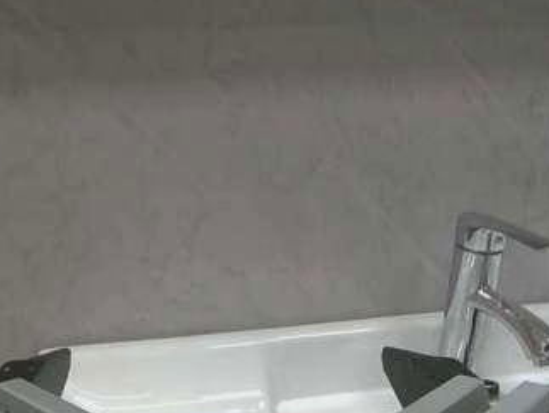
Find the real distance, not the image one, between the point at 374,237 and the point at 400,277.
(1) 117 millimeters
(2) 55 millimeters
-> (2) 55 millimeters
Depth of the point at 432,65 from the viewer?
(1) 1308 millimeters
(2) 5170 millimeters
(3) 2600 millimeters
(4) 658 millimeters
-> (4) 658 millimeters
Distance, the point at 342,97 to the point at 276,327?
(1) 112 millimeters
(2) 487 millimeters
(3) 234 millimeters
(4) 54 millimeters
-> (3) 234 millimeters
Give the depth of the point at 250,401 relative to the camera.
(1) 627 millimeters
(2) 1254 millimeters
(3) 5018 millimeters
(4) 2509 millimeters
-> (1) 627 millimeters
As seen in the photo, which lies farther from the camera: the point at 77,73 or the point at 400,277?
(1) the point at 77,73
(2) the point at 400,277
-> (2) the point at 400,277
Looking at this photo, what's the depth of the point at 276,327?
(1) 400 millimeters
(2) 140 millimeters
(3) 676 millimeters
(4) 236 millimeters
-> (3) 676 millimeters
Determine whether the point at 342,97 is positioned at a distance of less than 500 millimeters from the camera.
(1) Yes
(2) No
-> (2) No
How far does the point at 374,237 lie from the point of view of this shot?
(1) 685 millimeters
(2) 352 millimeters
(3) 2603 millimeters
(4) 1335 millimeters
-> (1) 685 millimeters
